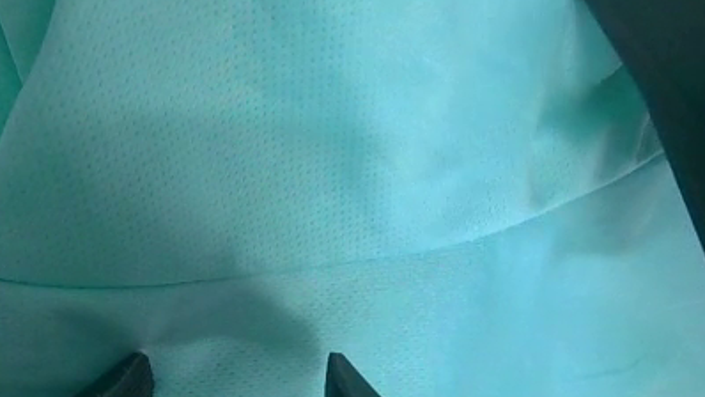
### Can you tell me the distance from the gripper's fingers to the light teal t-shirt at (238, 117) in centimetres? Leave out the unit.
5.2

